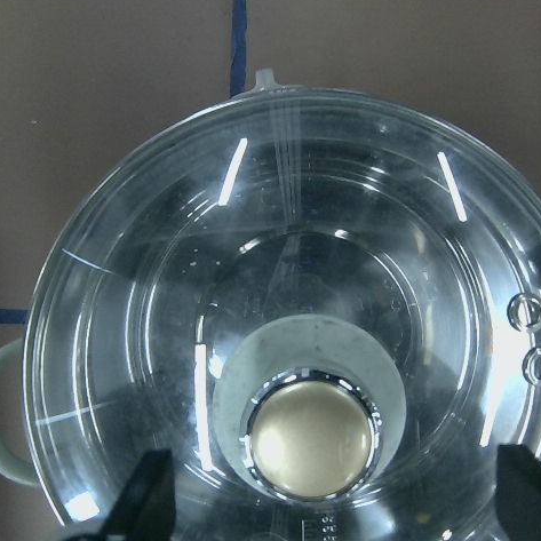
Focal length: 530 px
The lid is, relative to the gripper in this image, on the right.
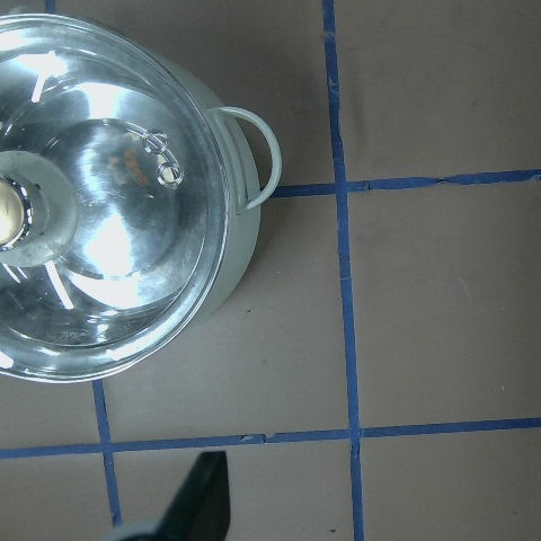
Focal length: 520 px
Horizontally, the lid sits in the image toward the left.
